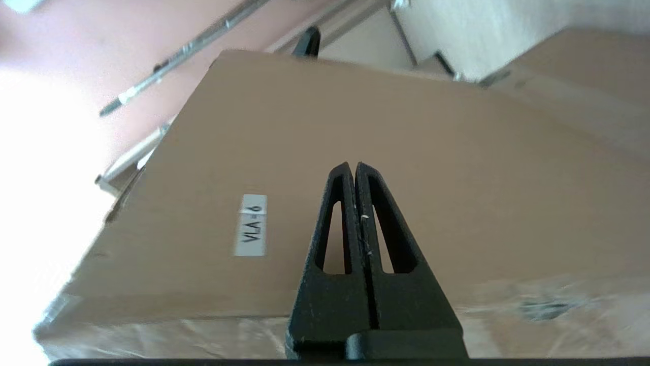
Distance from pixel (273, 29) to pixel (59, 157)? (Unit: metres) Leave out the unit.
=> 0.821
How far would I have to move to get from pixel (218, 41) to pixel (175, 23) in a straight line? (Unit: metres) Leave out the unit.
=> 0.134
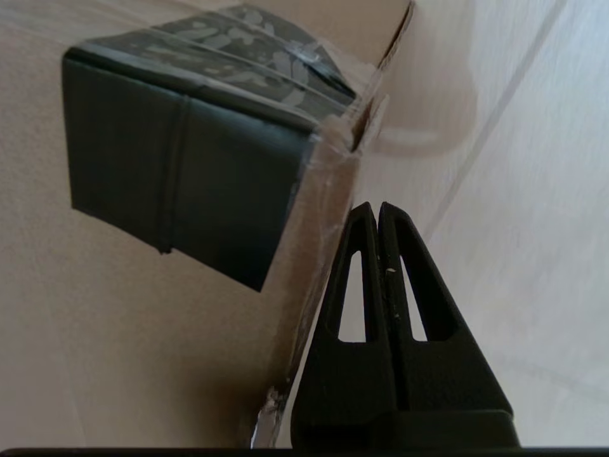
Distance from pixel (586, 394) to pixel (512, 294)? (Unit: metres) Leave out the unit.
=> 0.095
How far would I have to move to get from pixel (458, 265) to pixel (451, 30) in a straight line? (Unit: metres) Leave out the unit.
=> 0.114
